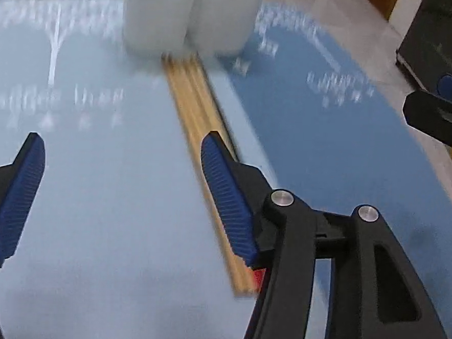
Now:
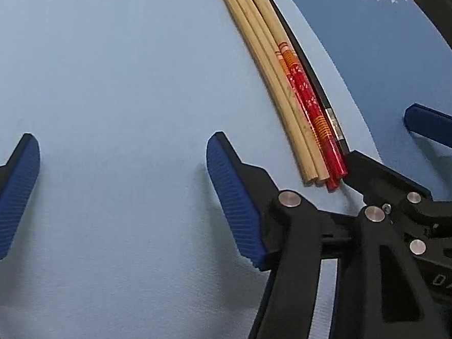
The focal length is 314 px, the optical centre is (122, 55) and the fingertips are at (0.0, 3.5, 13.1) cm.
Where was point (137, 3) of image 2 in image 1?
[111, 146]
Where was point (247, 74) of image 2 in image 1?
[200, 216]
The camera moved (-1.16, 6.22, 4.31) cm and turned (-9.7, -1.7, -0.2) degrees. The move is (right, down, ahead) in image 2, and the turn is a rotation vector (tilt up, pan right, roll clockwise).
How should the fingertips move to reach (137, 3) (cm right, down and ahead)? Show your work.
Same point in image 1: (111, 146)
Lens distortion: small
Without the rotation = (111, 146) rotated by (9.7, 1.7, 0.2) degrees = (120, 91)
Shift in y = 91 - 3 = 88 px
Pixels from centre = 91 - 55 = 36 px
Depth = (focal length * move down - pixels from centre * move ahead) / shift = (314 * 6.22 - 36 * 4.31) / 88 = (1953.08 - 155.16) / 88 = 1797.92 / 88 = 20.4 cm
Right of the camera = (x - centre x) * depth / focal length = (137 - 122) * 20.4 / 314 = 1.0 cm
Down from the camera = (y - centre y) * depth / focal length = (3 - 55) * 20.4 / 314 = -3.4 cm
Offset = (right, down, depth) - fingertips = (1.0, -3.4, 20.4) - (0.0, 3.5, 13.1) = (1.0, -6.9, 7.3) cm
Between the fingers? no
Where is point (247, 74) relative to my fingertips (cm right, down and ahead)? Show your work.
Same point in image 1: (200, 216)
Lens distortion: too large to triangulate
Depth by eye ~ 16.3 cm
Right of the camera ~ 6.9 cm
Down from the camera ~ 1.1 cm
Offset = (right, down, depth) - fingertips = (6.9, 1.1, 16.3) - (0.0, 3.5, 13.1) = (6.9, -2.4, 3.2) cm
Between the fingers? no
